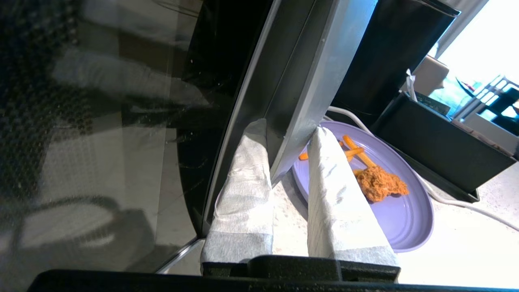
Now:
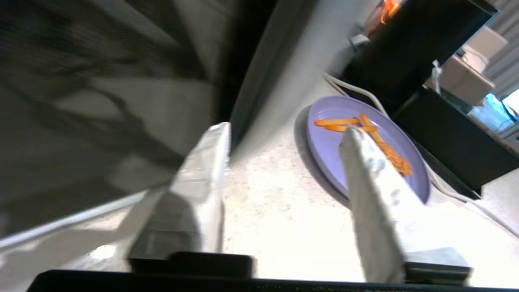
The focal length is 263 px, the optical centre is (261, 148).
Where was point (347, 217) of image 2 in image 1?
hidden
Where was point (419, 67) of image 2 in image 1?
[391, 76]
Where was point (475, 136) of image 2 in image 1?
[461, 140]
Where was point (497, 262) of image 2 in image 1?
[512, 269]
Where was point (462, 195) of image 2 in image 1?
[460, 200]
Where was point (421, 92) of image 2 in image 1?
[397, 101]
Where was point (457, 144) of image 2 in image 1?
[445, 150]
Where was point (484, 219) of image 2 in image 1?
[485, 220]
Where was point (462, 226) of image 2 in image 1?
[468, 235]
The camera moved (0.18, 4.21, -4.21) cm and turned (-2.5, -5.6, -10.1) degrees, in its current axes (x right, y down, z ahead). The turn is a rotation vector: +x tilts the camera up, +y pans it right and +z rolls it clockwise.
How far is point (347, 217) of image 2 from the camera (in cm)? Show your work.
In image 1: hidden, so can't triangulate
Depth by eye ≈ 28.0 cm
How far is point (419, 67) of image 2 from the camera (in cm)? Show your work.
In image 1: (391, 76)
Lens distortion: small
With the camera's turn undone = (391, 76) rotated by (2.5, 5.6, 10.1) degrees = (439, 87)
Disparity in x = 439 − 419 = 20 px
Pixels from centre = 439 − 261 = 178 px
Depth = (focal length × move right − pixels from centre × move ahead) ÷ disparity = (263 × 0.18 − 178 × (-4.21)) ÷ 20 = (47.34 − (-749.38)) ÷ 20 = 796.72 ÷ 20 = 39.8 cm
